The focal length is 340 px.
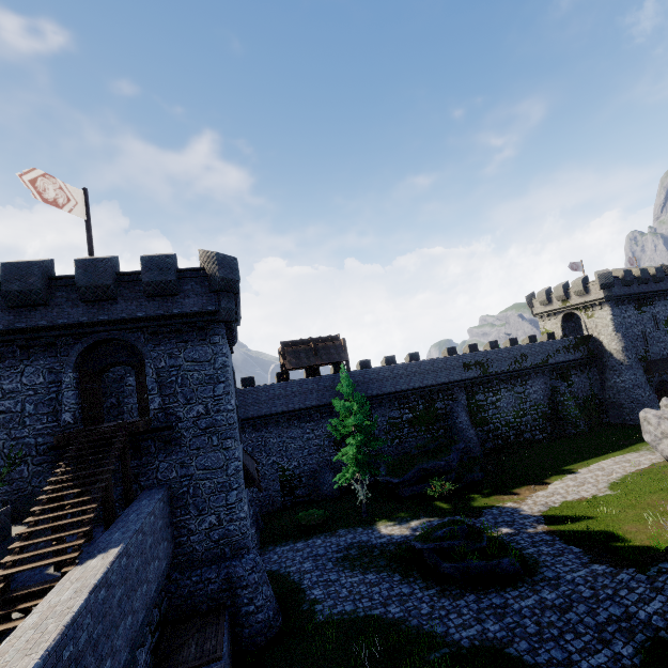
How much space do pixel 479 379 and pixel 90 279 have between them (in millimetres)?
33977

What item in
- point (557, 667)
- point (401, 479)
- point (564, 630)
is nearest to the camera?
point (557, 667)

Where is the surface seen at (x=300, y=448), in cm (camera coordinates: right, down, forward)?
(-296, 1028, 3051)

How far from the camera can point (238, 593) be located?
1445 centimetres

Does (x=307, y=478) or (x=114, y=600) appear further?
(x=307, y=478)

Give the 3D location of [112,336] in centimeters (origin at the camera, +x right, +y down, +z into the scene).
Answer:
(-988, 12, 1532)

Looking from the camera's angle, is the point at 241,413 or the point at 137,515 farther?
the point at 241,413

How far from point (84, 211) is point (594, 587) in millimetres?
27041

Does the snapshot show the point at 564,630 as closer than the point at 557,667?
No

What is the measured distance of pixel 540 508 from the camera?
70.6 ft

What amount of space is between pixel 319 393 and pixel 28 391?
20.6 m

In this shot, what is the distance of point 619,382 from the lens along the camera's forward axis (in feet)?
123

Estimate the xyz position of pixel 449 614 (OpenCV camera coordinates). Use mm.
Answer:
(4653, 11306, 13652)

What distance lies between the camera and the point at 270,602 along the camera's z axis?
1482 cm

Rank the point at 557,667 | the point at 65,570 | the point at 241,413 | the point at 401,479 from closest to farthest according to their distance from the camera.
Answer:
1. the point at 65,570
2. the point at 557,667
3. the point at 401,479
4. the point at 241,413

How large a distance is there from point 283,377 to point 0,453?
22.0 metres

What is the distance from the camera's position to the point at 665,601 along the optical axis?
37.9 ft

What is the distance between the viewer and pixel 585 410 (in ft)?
128

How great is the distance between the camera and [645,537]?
1640cm

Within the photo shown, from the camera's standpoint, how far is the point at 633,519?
59.2 feet

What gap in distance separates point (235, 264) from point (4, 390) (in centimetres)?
1080

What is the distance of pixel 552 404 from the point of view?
125ft

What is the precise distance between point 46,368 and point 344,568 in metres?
17.4
